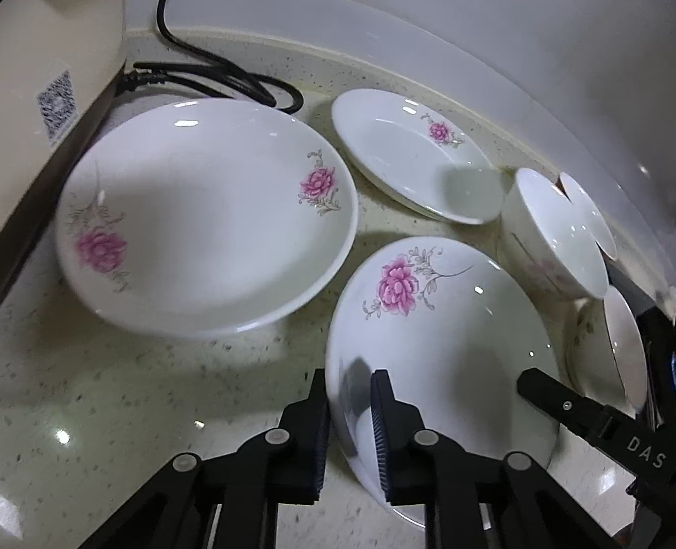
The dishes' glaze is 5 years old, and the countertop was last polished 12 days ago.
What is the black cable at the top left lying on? The speckled countertop
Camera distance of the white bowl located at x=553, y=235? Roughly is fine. approx. 211 mm
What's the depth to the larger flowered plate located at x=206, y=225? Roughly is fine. approx. 135 mm
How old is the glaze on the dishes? 5 years
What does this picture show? White plates and bowls, some with pink floral designs, sit on a speckled pale countertop near a black cable, with black gripper parts reaching in from the bottom and right.
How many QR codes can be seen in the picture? One
